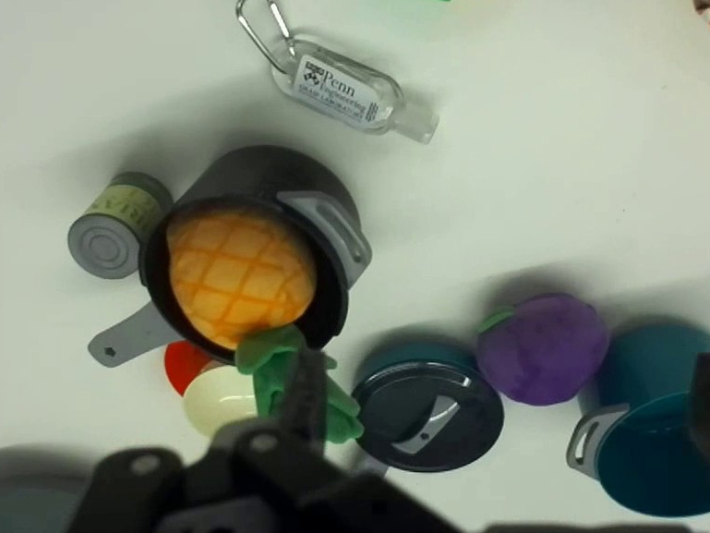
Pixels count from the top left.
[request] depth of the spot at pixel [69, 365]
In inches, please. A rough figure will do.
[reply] 21 inches
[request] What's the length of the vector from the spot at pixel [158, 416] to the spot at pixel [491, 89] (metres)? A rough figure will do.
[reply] 0.36 metres
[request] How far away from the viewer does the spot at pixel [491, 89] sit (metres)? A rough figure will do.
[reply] 0.39 metres
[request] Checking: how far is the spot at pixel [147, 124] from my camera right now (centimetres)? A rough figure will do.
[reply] 42 centimetres
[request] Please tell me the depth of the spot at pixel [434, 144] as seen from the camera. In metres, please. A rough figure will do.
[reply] 0.41 metres
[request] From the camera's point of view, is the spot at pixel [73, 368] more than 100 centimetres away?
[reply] no
